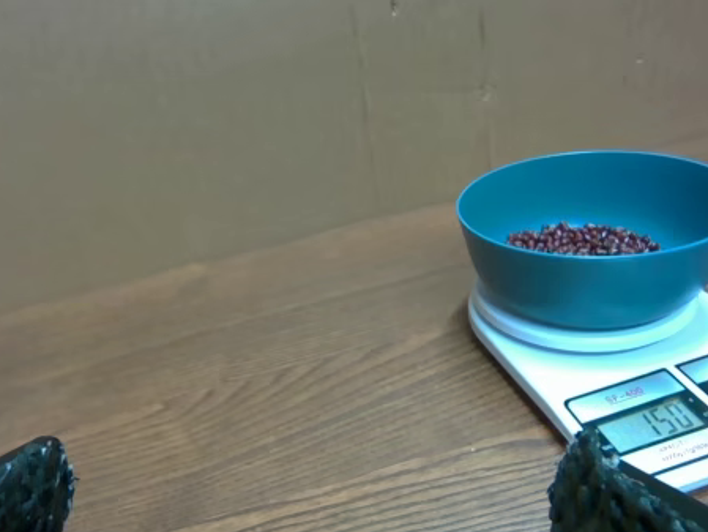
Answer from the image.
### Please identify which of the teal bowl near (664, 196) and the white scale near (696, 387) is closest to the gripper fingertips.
The white scale.

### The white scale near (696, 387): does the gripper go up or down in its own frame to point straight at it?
Down.

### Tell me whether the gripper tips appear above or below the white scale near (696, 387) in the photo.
Below.

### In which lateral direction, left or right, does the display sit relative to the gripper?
Right.

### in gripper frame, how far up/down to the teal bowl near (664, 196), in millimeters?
Down by 29 mm.

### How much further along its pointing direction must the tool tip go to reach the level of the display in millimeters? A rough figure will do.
142 mm.

